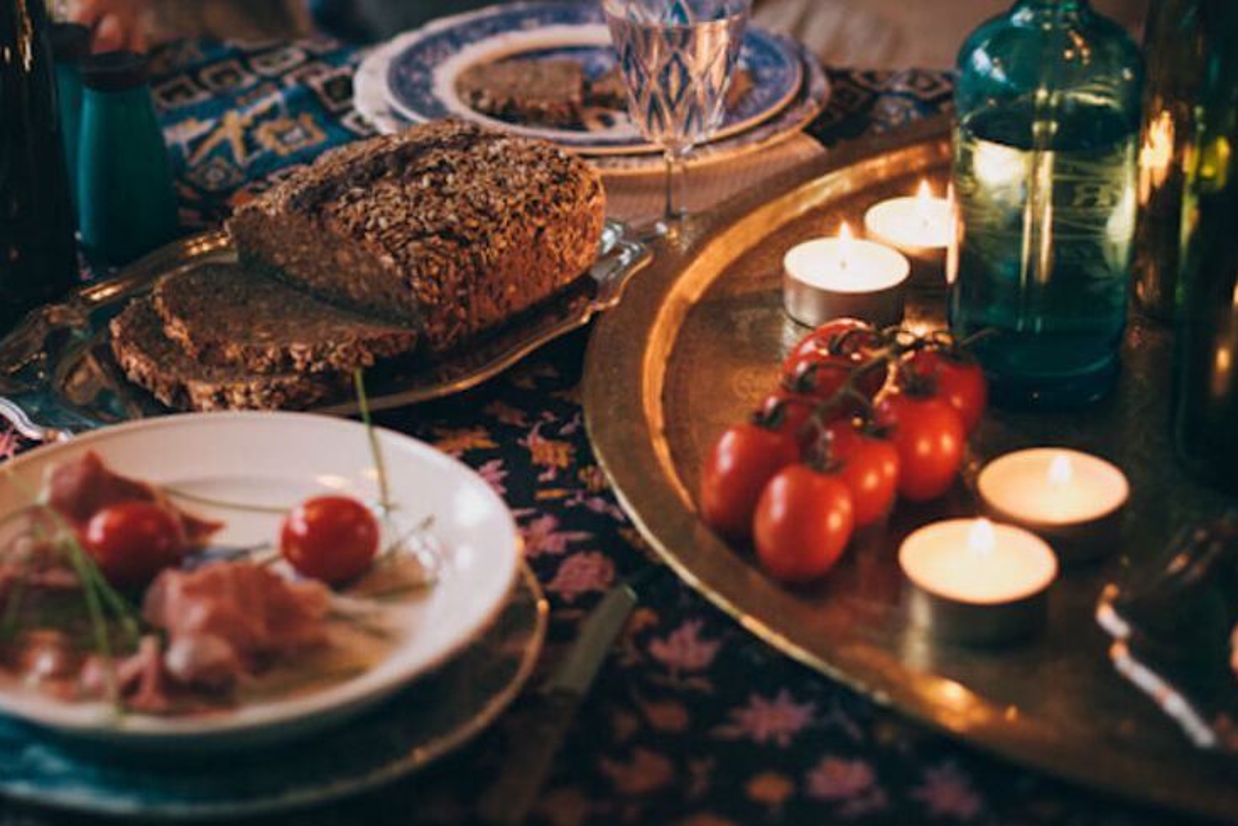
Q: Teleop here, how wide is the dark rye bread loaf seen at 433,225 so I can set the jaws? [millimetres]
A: 108 mm
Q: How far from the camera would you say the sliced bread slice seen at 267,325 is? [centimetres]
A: 133.9 cm
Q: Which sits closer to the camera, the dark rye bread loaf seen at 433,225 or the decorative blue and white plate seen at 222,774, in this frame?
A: the decorative blue and white plate
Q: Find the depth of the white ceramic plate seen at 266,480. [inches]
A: 46.7 in
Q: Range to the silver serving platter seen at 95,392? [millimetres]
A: 1309 mm
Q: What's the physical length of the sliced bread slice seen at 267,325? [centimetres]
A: 12.1 cm
